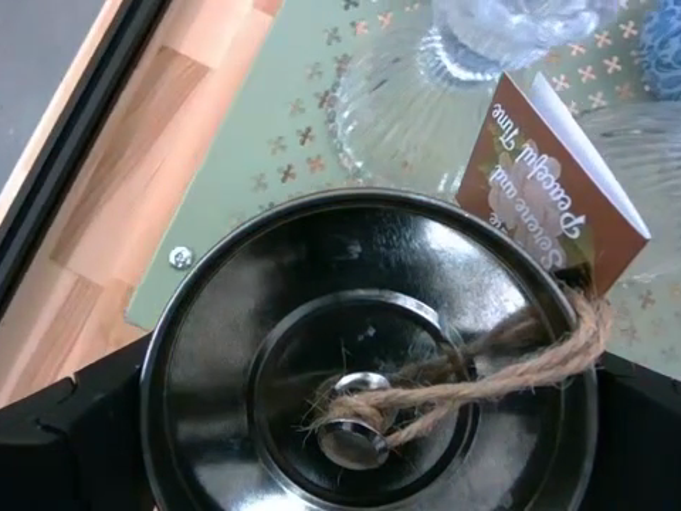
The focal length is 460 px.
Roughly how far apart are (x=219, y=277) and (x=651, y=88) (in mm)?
181

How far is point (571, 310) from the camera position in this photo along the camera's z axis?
0.252ft

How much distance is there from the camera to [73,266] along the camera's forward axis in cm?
30.9

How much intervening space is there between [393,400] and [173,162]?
291mm

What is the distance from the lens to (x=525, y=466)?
0.263 ft

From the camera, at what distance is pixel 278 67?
0.584 ft

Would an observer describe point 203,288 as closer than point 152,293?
Yes

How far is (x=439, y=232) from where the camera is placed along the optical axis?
0.263 ft

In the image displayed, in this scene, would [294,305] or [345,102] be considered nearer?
[294,305]

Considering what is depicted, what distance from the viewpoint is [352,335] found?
0.270ft

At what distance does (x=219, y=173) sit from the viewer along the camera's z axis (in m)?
0.173

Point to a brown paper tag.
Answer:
(548, 203)

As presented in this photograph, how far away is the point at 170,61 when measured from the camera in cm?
32.9

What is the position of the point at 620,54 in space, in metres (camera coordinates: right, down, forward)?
(0.109, -0.078, 0.185)

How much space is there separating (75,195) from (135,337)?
4.32 inches

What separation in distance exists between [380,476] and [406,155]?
0.119 metres

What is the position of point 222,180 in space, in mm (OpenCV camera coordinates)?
(-45, -28, 172)

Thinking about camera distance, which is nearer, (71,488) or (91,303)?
(71,488)
